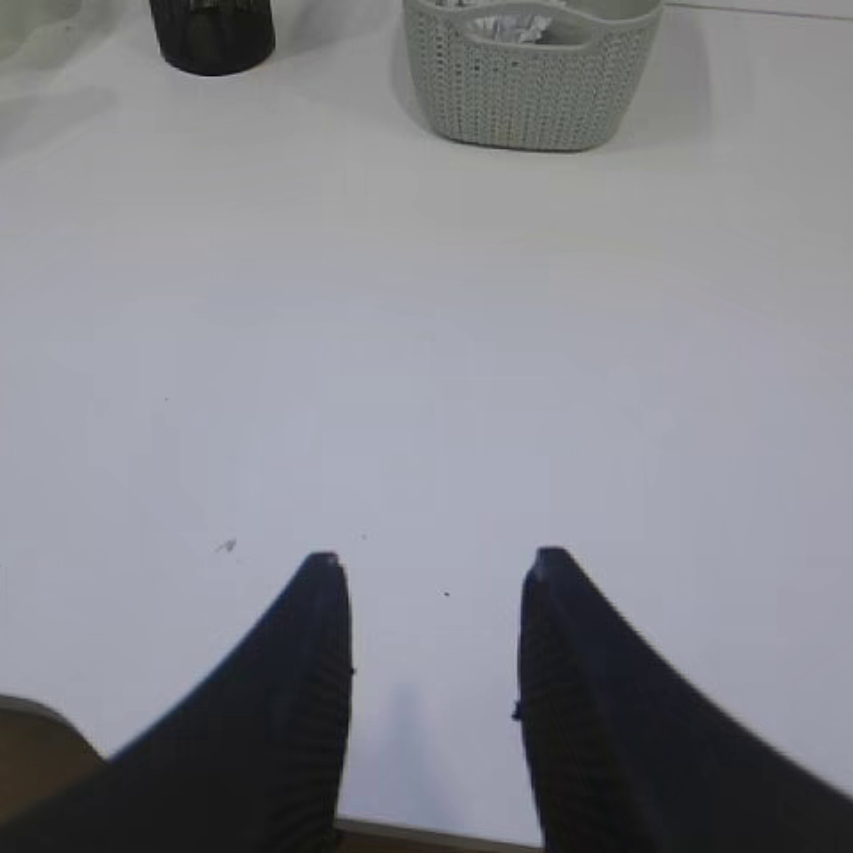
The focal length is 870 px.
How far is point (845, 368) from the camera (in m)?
0.436
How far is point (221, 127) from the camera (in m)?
0.558
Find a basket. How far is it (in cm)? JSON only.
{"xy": [555, 93], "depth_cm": 50.3}
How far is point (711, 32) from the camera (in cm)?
64.1
